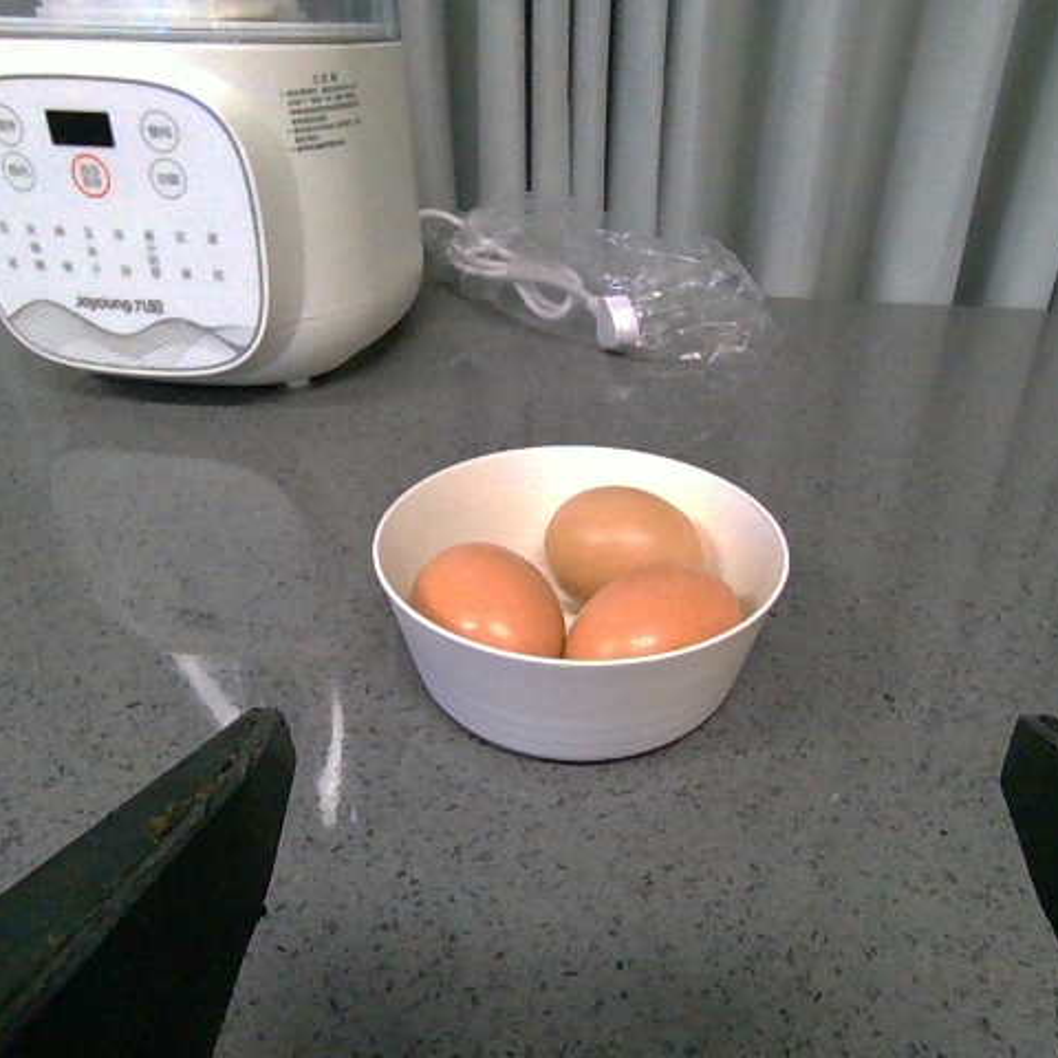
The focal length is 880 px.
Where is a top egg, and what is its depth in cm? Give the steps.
Pixel: (616, 530)
Opposite edges: (545, 557), (684, 515)
Size in pixels = √((684 - 545)² + (557 - 515)²) = 145 px
Physical size ≈ 4.7 cm
Distance = focal length × physical size / size in pixels = 880 × 4.7 / 145 = 28.5 cm
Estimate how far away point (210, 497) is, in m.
0.368
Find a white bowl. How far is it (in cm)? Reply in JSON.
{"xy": [543, 706], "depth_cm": 21.8}
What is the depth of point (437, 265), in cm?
65.6
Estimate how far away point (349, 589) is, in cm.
31.2
